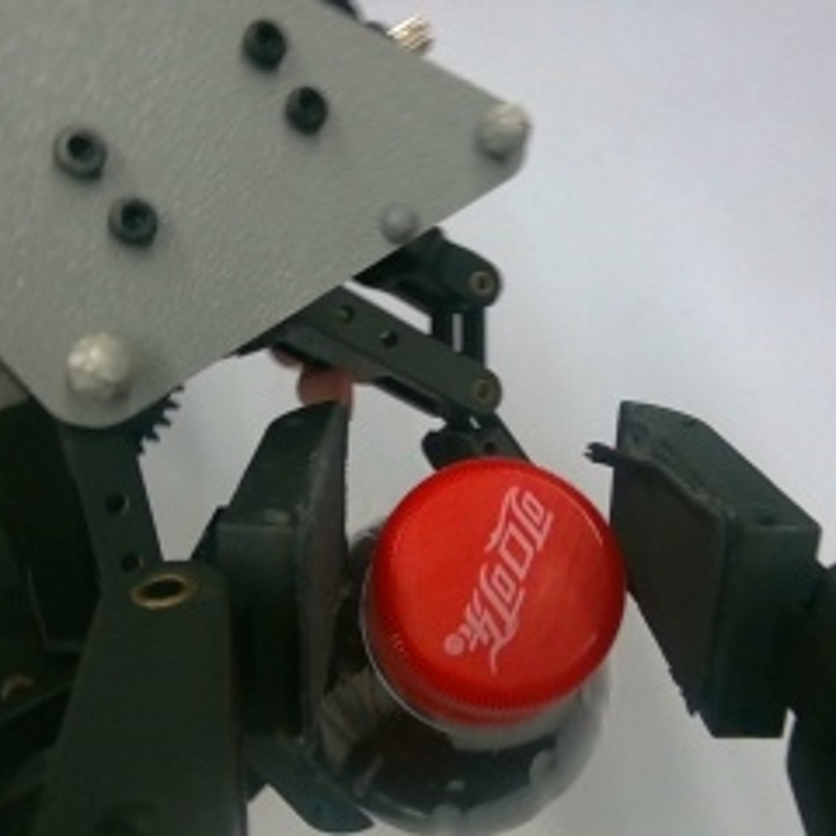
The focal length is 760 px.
<question>Estimate how far from the lens the cap is. Report lengths in millimetres. No need to be exact. Just the number.</question>
<answer>103</answer>
<question>width of the cap in millimetres? No need to be exact. Just the number.</question>
<answer>34</answer>
